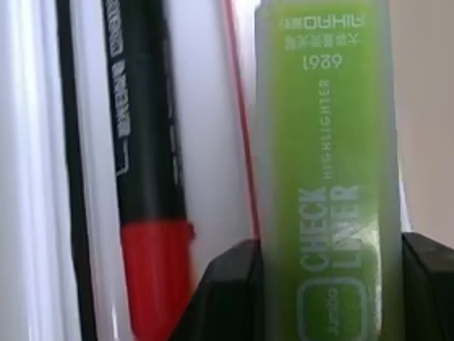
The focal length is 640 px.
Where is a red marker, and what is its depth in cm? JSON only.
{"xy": [151, 205], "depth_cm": 16.3}
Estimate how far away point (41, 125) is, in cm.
16.8
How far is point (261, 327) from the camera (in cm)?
10.0
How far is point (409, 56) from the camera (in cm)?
17.7
